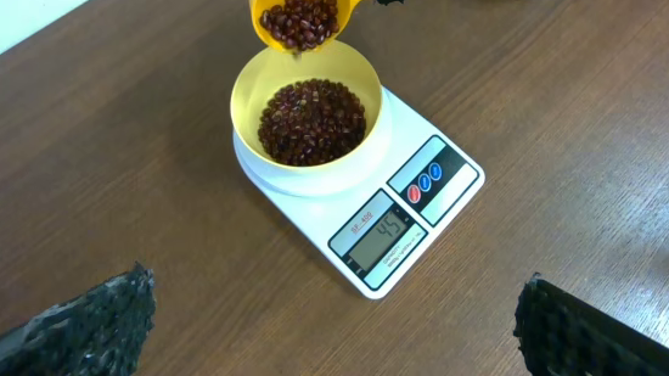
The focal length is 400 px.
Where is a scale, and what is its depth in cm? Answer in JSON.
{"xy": [374, 223], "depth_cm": 33.3}
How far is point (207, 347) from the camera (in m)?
0.315
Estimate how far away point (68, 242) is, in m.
0.353
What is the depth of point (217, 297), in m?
0.331
